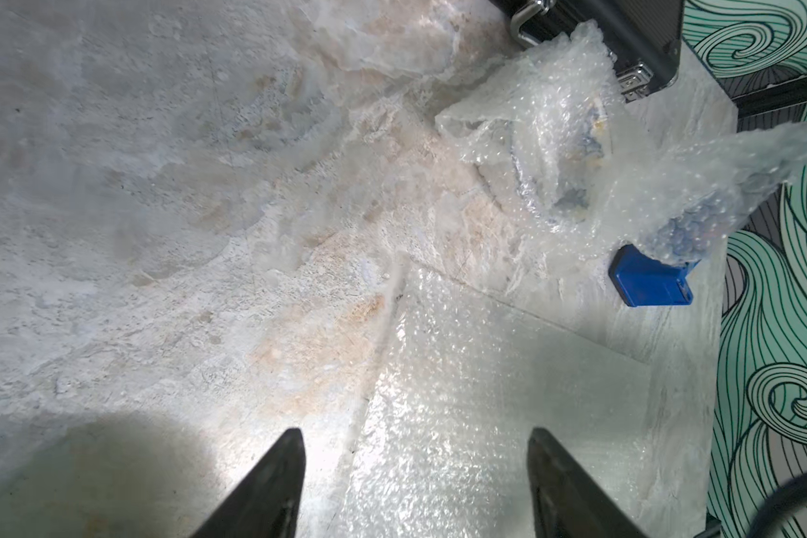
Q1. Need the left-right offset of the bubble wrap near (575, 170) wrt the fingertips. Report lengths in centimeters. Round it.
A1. right 12

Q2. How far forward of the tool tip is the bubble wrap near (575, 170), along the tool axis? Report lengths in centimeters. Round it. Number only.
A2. 18

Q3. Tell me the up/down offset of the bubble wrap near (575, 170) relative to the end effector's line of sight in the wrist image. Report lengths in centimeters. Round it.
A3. up 3

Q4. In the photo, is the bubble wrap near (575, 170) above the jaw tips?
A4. yes

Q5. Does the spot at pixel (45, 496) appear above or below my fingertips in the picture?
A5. below

